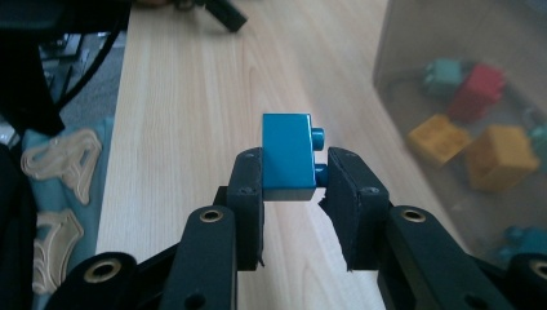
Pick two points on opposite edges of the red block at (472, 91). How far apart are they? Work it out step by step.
Real span: about 1.8 cm
Edges: (461, 84), (491, 105)
Span in the image = sqrt((491 - 461)^2 + (105 - 84)^2) = 37 px
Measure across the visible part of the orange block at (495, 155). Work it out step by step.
Real span: about 2.9 cm
Edges: (484, 131), (511, 186)
Span in the image = sqrt((511 - 484)^2 + (186 - 131)^2) = 61 px
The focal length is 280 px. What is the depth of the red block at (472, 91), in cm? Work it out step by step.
Depth = focal length * real span / span in the image = 280 * 1.8 / 37 = 13.6 cm
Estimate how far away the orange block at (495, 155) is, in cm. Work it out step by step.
Depth = focal length * real span / span in the image = 280 * 2.9 / 61 = 13.3 cm
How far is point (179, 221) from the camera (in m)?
0.186
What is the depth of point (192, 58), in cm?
28.2
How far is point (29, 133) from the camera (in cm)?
33.8
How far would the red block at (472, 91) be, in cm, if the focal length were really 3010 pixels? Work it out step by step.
Depth = focal length * real span / span in the image = 3010 * 1.8 / 37 = 146.4 cm
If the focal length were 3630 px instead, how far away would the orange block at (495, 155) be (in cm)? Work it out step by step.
Depth = focal length * real span / span in the image = 3630 * 2.9 / 61 = 172.6 cm
